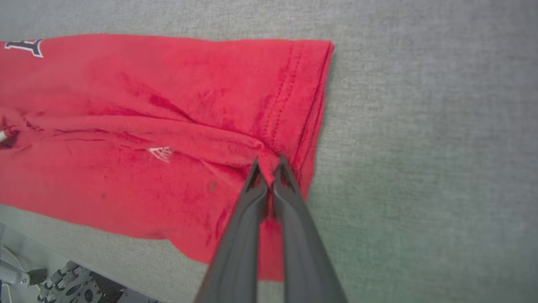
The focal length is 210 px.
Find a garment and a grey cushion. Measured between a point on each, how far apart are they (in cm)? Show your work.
Garment: at (143, 116), depth ~ 13.4 cm
Grey cushion: at (423, 197), depth ~ 9.2 cm
Difference in the image plane ~ 15.9 cm
Depth difference = 13.4 - 9.2 = 4.2 cm
Straight-line distance = sqrt(difference in the image plane**2 + depth difference**2) = sqrt(15.9**2 + 4.2**2) = 16.4 cm
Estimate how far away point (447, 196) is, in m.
0.090
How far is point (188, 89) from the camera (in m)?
0.123
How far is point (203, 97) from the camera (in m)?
0.120
